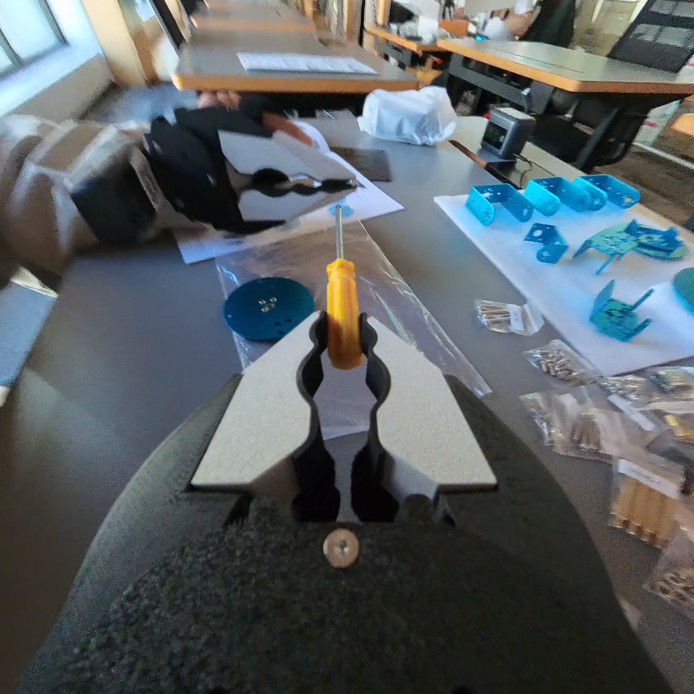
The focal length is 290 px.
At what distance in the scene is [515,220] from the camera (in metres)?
0.389

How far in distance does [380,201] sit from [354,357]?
35.4cm

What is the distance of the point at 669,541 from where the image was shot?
0.162m

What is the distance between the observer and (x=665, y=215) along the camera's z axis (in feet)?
7.078

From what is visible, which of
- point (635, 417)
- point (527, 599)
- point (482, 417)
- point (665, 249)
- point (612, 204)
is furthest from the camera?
point (612, 204)

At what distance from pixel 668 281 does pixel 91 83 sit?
470.7cm

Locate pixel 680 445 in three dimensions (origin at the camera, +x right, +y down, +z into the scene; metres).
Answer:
(0.228, 0.067, 0.199)

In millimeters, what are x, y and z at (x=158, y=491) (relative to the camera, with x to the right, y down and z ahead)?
(-40, 31, 62)

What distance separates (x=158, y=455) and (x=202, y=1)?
13.085ft

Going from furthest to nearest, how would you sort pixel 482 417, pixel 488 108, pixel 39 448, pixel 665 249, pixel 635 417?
pixel 488 108
pixel 665 249
pixel 635 417
pixel 39 448
pixel 482 417

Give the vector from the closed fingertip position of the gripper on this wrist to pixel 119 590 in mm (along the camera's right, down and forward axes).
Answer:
(-37, 55, -104)

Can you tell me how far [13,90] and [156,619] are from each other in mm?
3709

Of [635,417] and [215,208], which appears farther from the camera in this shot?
[215,208]

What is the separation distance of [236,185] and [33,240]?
0.232 meters

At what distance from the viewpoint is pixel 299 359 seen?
3.96 inches

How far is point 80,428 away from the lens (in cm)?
19.1

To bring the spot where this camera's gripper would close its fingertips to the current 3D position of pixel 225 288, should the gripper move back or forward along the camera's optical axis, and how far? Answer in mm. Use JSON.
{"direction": "forward", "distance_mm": 130}

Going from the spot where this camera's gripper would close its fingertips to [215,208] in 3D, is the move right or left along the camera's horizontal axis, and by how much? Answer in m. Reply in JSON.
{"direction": "left", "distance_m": 0.113}

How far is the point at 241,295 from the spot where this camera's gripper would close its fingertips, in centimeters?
15.7

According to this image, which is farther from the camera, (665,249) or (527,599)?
(665,249)

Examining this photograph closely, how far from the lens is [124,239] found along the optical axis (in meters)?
0.195

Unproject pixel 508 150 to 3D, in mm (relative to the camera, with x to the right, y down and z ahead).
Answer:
(293, -358, 529)

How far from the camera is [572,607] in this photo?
0.151ft

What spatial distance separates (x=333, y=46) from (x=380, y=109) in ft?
3.984

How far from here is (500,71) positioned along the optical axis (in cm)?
155.2

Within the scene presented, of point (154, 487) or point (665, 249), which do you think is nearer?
point (154, 487)

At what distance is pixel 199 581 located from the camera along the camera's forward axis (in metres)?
0.046
